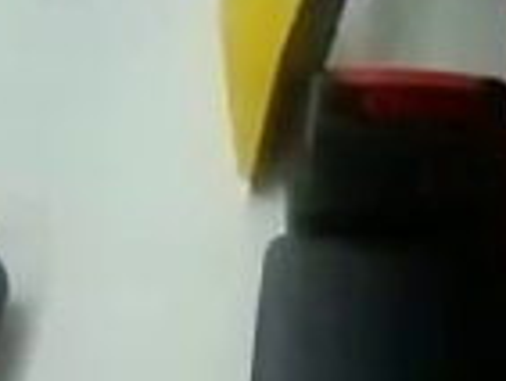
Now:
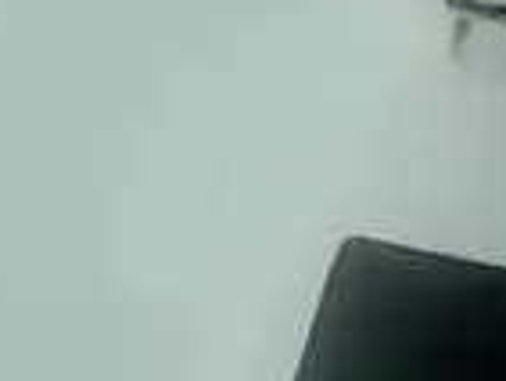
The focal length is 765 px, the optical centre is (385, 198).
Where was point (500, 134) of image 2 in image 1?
[19, 97]
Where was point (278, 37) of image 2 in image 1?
out of view
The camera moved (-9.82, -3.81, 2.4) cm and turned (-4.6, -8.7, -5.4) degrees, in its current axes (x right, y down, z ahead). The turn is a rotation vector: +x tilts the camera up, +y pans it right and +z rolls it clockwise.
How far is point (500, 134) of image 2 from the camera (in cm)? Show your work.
Same point in image 1: (19, 97)
Lens distortion: too large to triangulate
Depth ~ 18.6 cm
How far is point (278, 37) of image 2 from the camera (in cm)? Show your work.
Same point in image 1: out of view, so can't triangulate
Depth ~ 20.8 cm
